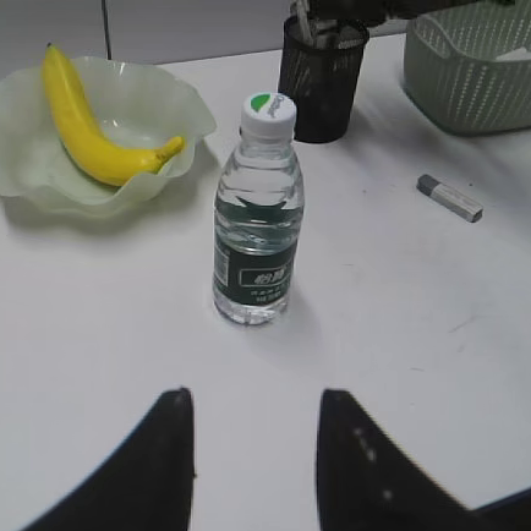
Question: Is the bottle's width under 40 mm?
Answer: no

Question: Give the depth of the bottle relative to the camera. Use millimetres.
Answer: 378

